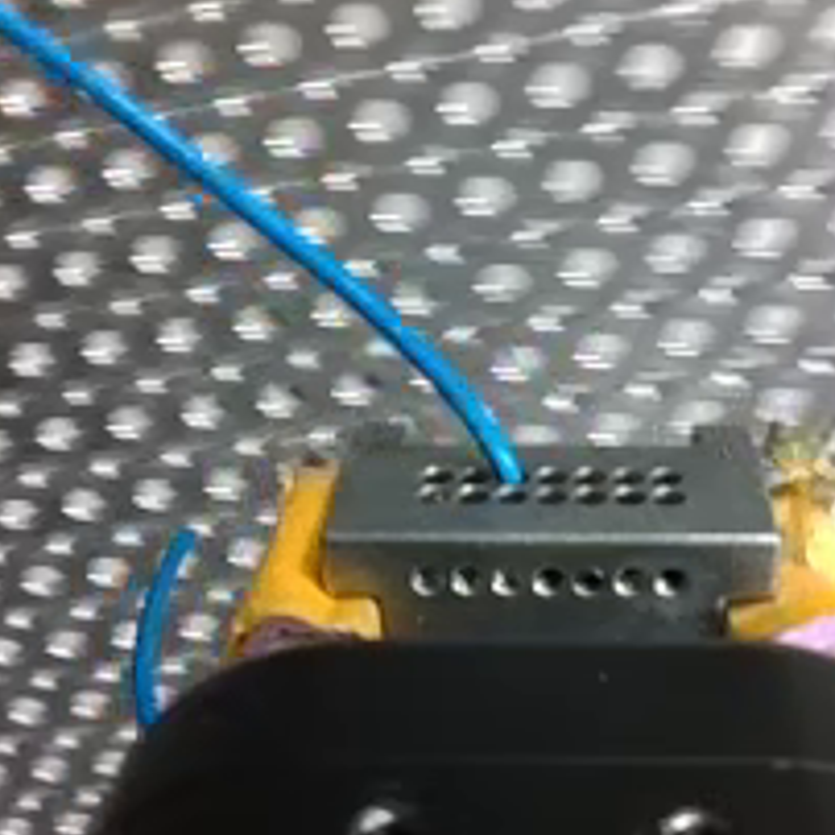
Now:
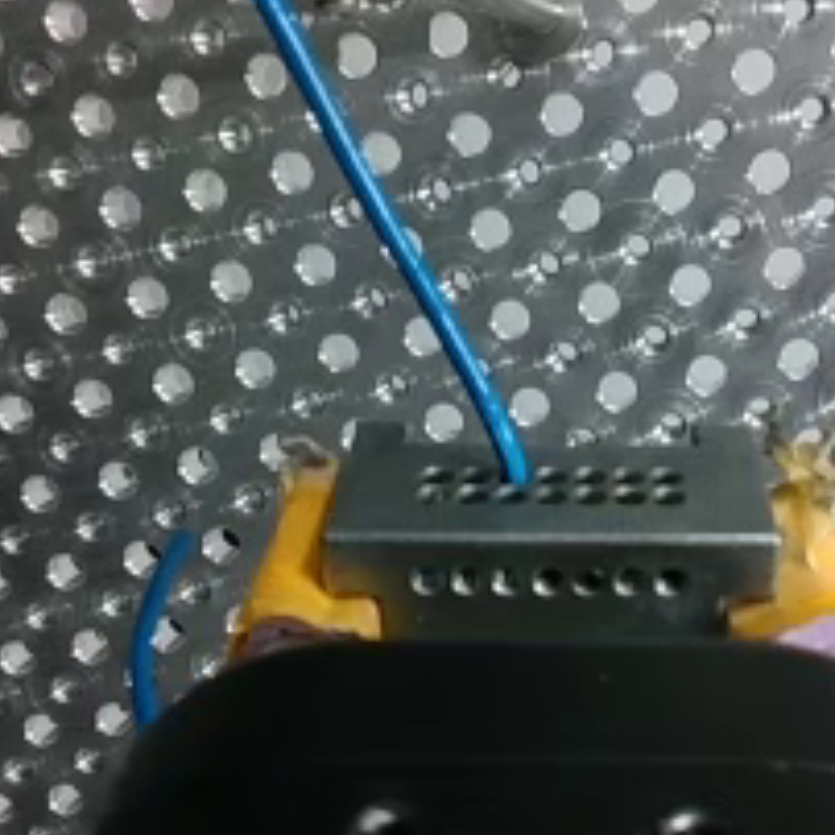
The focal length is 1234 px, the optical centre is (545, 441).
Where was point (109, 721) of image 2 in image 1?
hidden
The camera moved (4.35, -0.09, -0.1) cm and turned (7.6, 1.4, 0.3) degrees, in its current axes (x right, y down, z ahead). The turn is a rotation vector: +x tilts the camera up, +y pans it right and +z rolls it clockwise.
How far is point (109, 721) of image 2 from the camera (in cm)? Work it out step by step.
In image 1: hidden, so can't triangulate
Depth ~ 31.6 cm
